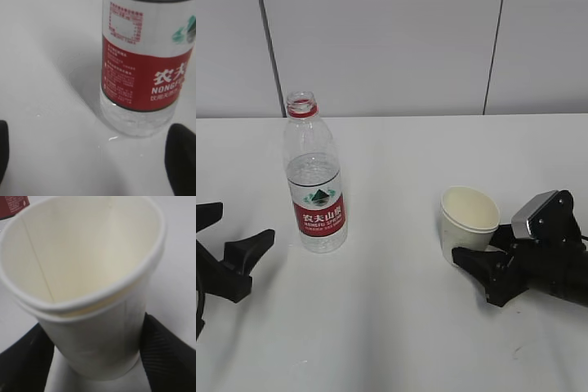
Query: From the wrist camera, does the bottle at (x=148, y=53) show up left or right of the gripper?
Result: right
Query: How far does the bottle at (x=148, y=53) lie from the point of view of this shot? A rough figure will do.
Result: about 6 in
